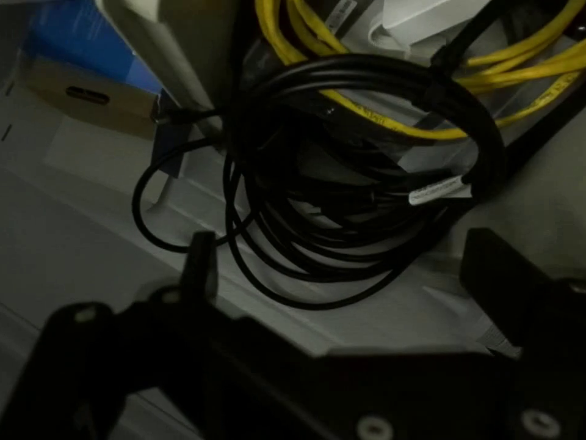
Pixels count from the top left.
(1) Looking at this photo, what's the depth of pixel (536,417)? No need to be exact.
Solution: about 70 mm
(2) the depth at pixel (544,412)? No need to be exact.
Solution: about 71 mm
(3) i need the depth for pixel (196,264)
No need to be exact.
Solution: about 128 mm
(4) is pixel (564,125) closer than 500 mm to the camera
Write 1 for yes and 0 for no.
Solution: 1
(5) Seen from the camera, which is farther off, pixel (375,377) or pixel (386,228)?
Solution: pixel (386,228)
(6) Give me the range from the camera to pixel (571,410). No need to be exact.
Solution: about 74 mm
